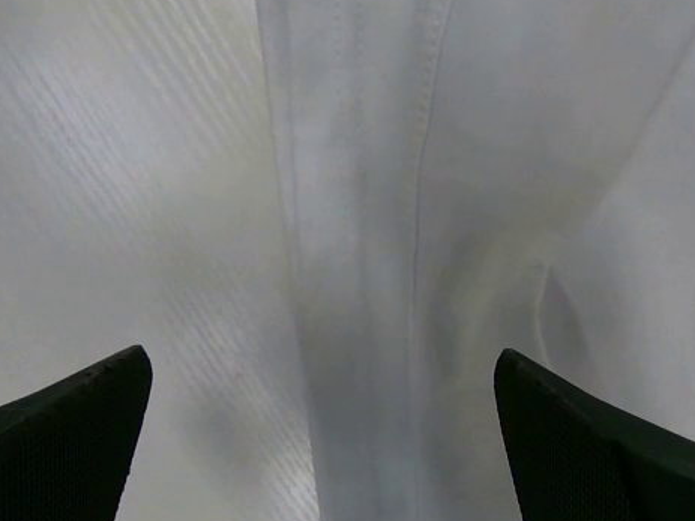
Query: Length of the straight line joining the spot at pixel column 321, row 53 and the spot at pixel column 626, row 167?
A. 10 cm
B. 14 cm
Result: A
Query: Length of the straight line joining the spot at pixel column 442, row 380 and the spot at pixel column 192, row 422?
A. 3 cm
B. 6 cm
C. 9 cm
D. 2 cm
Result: C
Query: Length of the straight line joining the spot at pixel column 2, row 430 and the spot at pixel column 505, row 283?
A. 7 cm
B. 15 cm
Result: B
